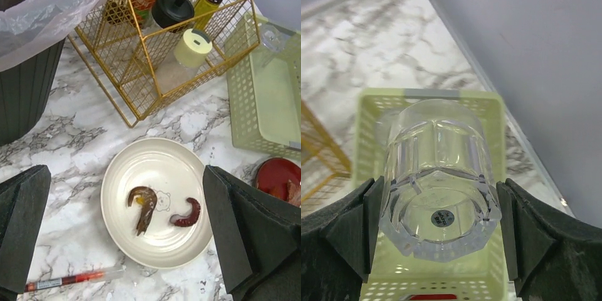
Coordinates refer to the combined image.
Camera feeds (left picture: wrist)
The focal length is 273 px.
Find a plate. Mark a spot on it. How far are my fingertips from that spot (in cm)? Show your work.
Where the fingertips would meet: pixel (126, 172), depth ~ 14.9 cm
Plate: pixel (156, 245), depth ~ 41.5 cm
Ahead = object depth - fingertip depth = 41.5 - 14.9 = 26.6 cm
Right of the fingertips ~ 3.6 cm
Down from the fingertips ~ 14.5 cm
Distance = sqrt(ahead**2 + right**2 + down**2) = sqrt(26.6**2 + 3.6**2 + 14.5**2) = 30.5 cm
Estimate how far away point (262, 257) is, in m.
0.080
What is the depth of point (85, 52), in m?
0.492
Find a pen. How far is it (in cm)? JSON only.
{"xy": [70, 280], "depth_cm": 35.3}
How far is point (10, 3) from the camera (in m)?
0.353
